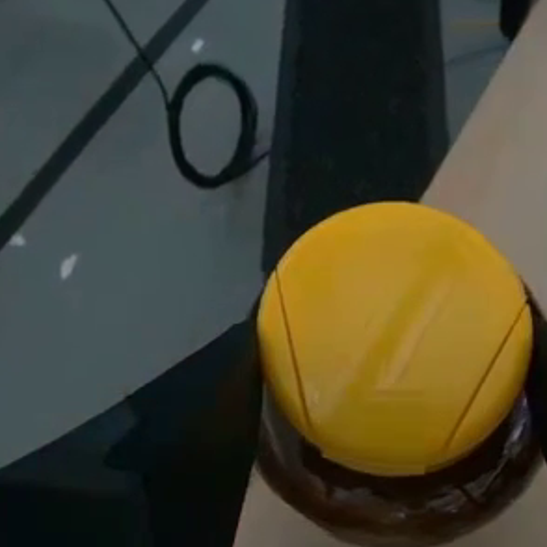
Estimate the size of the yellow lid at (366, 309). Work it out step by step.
Physical size ≈ 4.3 cm
Edges: (298, 241), (490, 433)
Apparent size = √((490 - 298)² + (433 - 241)²) = 272 px
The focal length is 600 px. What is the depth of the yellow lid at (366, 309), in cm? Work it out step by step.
Depth = focal length × physical size / apparent size = 600 × 4.3 / 272 = 9.5 cm
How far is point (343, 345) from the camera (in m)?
0.092
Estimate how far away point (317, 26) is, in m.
0.932
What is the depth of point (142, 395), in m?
0.077
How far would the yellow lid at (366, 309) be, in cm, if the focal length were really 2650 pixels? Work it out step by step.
Depth = focal length × physical size / apparent size = 2650 × 4.3 / 272 = 41.9 cm
